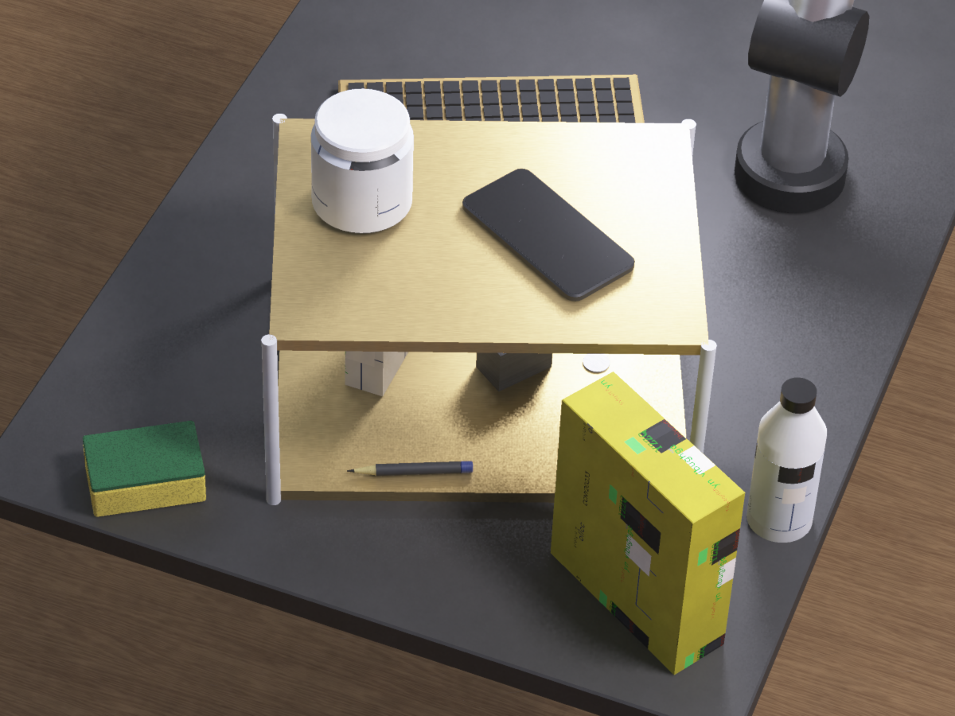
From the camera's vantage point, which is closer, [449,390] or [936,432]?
[449,390]

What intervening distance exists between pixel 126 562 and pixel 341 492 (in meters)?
0.99

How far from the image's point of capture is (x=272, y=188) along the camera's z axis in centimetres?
295.8

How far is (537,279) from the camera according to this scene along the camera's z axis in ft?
8.51

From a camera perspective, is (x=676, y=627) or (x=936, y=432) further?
(x=936, y=432)

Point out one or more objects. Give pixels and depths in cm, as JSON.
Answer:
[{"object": "sponge", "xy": [144, 468], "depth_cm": 265.0}, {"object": "jar", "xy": [361, 161], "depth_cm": 256.4}]

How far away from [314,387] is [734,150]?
0.53 metres

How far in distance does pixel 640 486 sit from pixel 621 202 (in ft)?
1.03

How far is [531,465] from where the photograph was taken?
2702mm

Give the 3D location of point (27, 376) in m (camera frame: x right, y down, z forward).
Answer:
(-0.563, 0.023, 3.818)

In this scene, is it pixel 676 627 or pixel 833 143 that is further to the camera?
pixel 833 143

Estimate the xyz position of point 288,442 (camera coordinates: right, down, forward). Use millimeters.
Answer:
(-168, 75, 2712)

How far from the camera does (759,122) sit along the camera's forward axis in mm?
2993

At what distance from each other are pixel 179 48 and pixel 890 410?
1147mm

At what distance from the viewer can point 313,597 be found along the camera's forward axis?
102.59 inches

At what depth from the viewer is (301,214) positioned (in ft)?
8.67

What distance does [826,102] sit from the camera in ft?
9.48

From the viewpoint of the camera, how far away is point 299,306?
8.411 ft
